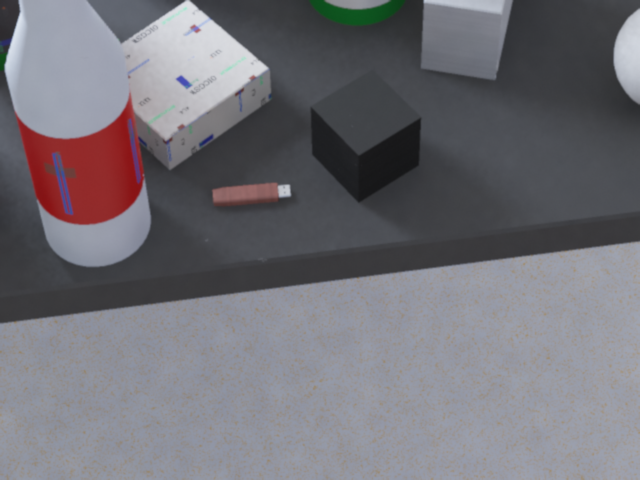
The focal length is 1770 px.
Q1. I'd like the distance from the camera to the plug at column 250, row 194. In cm, please.
A1. Estimated at 100.9 cm.

Q2. Find the distance between the plug at column 250, row 194 and the box at column 190, row 83. In cm, please.
A2. 7.6 cm or so.

Q3. Work out how far point column 269, row 196 is from the camera's viewpoint. In cm, please.
A3. Maybe 100.8 cm.

Q4. what's the real distance the block at column 365, row 135 to point column 564, row 334
In cm, please.
A4. Looks like 95.6 cm.

